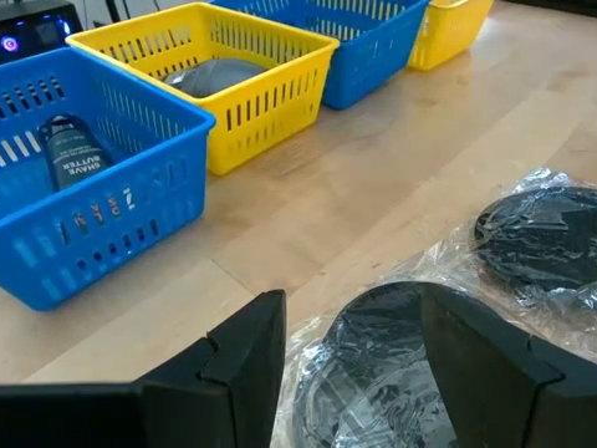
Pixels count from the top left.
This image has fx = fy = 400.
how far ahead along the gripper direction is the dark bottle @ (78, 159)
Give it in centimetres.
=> Something like 12.6 cm.
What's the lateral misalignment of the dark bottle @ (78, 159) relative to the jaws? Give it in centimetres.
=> Maybe 14.1 cm to the left.
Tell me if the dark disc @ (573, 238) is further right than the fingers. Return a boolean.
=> true
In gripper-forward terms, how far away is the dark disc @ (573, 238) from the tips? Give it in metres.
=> The dark disc @ (573, 238) is 0.078 m ahead.
